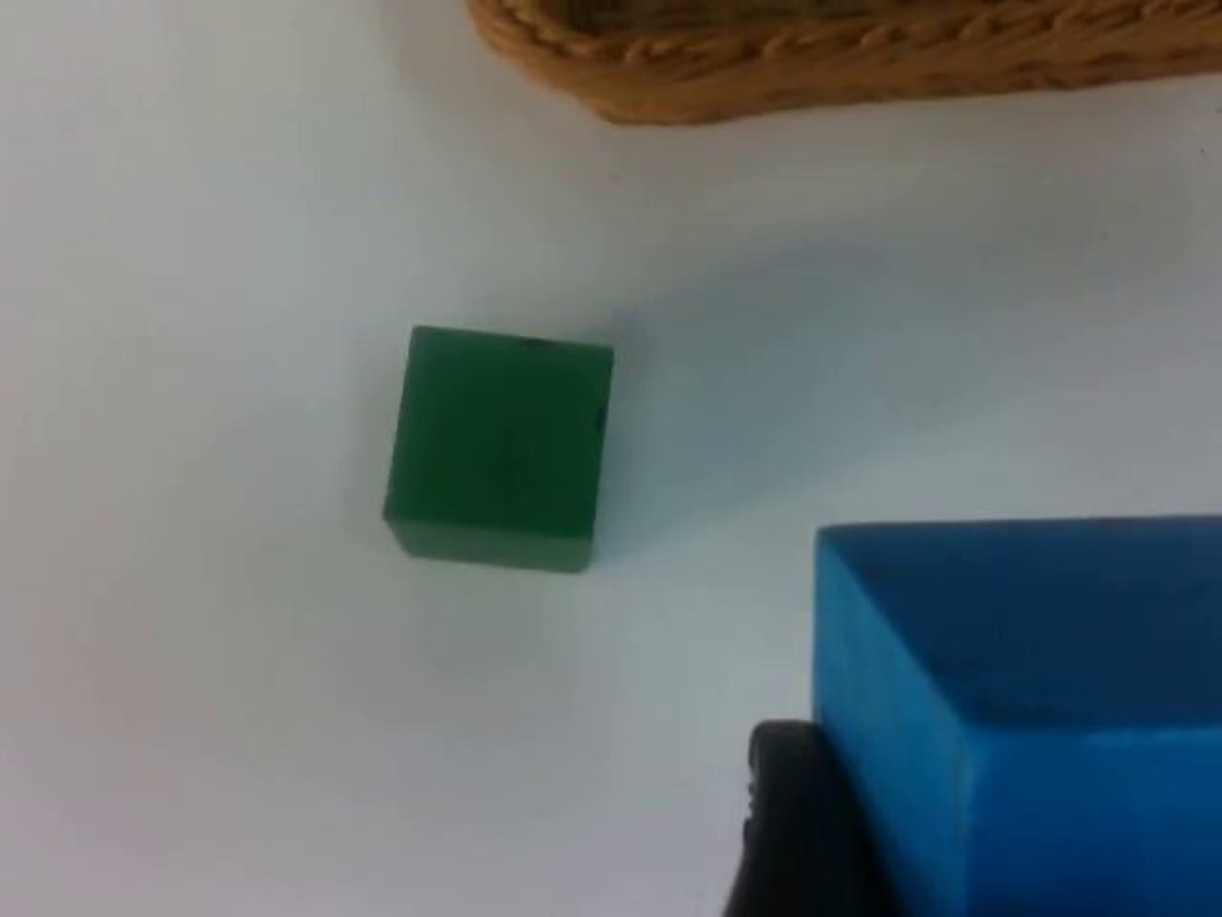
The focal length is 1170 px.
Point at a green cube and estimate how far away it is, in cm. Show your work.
Location: (501, 449)
Edges: (393, 437), (600, 461)
Apparent size = √((600 - 393)² + (461 - 437)²) = 208 px
Real size ≈ 4.9 cm
Distance = focal length · real size / apparent size = 1170 · 4.9 / 208 = 27.6 cm
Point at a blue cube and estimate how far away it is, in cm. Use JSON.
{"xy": [1032, 707], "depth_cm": 7.6}
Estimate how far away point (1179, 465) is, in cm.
33.7
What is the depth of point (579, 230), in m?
0.35
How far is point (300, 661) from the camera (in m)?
0.31
